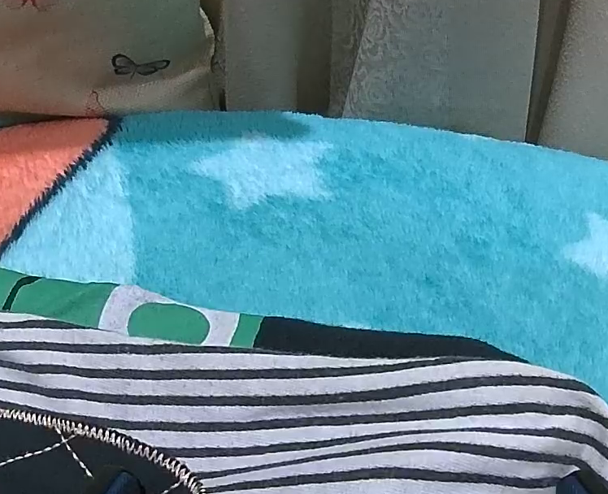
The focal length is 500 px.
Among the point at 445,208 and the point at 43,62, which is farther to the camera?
the point at 43,62

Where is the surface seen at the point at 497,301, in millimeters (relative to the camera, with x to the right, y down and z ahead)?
(59, 16, 145)

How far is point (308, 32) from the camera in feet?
0.780

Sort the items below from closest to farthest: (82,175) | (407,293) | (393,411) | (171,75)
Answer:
(393,411), (407,293), (82,175), (171,75)

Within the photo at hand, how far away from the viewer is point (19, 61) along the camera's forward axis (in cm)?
20.4

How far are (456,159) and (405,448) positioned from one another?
0.454 ft

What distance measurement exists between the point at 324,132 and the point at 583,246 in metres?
0.118

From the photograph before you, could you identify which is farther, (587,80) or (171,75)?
(171,75)

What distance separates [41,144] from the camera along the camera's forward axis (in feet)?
0.735

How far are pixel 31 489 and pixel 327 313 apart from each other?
9.6cm

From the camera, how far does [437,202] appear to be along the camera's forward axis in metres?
0.179

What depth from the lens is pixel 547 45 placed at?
21.0 centimetres

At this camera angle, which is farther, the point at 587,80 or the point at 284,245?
the point at 587,80

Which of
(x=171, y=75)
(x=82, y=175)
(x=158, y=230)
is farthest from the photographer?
(x=171, y=75)

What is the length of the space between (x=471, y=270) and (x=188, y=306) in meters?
0.089

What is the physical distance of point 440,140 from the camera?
211 mm

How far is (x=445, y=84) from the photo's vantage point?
223mm

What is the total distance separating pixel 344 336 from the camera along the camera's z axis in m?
0.121

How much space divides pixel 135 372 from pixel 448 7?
187 mm

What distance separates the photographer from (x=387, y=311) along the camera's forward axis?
0.473 feet

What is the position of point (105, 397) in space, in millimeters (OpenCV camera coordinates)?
(-50, 36, 113)

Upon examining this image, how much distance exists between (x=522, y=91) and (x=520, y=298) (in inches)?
4.84

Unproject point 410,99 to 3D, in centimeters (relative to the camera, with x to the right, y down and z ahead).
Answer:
(5.0, -7.3, 23.3)
